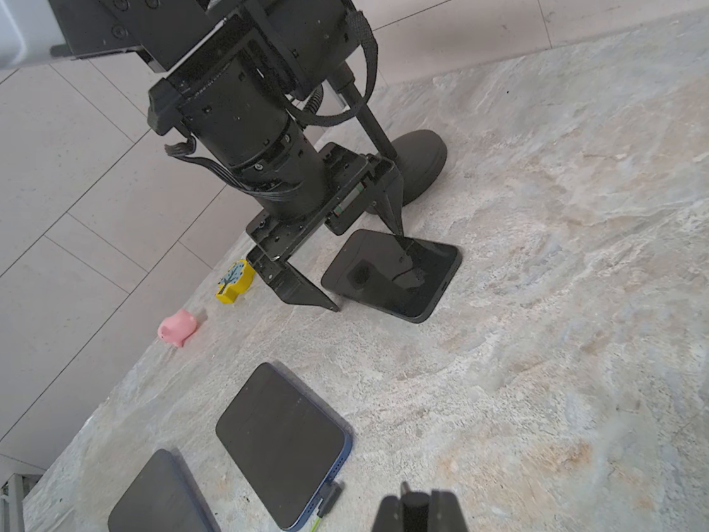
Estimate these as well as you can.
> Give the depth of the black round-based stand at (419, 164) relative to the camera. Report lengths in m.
~0.446 m
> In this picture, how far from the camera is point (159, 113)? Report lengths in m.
~0.282 m
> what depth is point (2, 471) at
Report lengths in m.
~0.632 m
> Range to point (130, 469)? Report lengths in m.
~0.470 m
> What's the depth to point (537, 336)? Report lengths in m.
~0.260 m
